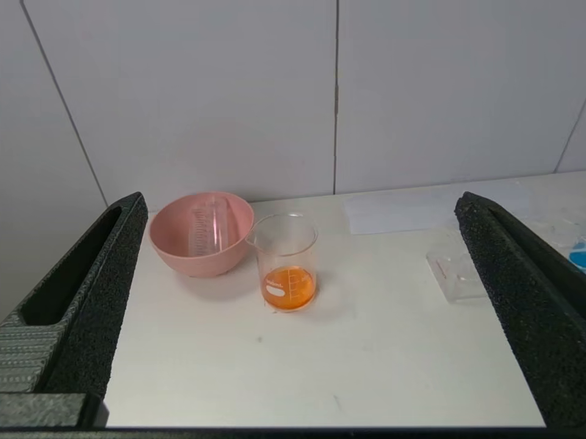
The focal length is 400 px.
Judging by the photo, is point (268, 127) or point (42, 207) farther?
point (42, 207)

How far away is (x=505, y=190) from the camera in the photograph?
682 mm

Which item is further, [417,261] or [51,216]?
[51,216]

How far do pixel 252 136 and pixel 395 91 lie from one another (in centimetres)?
22.9

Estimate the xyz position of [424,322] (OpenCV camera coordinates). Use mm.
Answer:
(161, 127, 492)

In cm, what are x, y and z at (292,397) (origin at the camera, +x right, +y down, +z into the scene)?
(-0.1, 19.3, 42.7)

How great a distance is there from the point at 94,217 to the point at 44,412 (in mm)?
714

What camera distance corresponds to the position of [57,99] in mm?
551

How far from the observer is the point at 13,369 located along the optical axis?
2.45 inches

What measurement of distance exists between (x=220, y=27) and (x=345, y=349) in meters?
0.443

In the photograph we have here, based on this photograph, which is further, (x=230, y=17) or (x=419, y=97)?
(x=419, y=97)

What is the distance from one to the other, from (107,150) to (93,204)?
117mm

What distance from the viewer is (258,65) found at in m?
0.555

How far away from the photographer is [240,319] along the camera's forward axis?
1.672 feet

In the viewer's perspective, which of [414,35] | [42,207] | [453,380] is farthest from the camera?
[42,207]

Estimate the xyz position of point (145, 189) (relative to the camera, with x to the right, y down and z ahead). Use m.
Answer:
(-0.254, -0.052, 0.664)

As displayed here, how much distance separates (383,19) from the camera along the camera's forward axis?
534mm

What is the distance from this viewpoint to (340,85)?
1.922 ft

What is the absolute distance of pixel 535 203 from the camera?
65.0 cm

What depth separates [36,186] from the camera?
636 millimetres

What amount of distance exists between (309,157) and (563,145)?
0.435m

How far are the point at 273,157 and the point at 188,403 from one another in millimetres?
389

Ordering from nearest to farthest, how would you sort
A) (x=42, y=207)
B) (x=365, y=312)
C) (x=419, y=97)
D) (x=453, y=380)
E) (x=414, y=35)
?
1. (x=453, y=380)
2. (x=365, y=312)
3. (x=414, y=35)
4. (x=419, y=97)
5. (x=42, y=207)
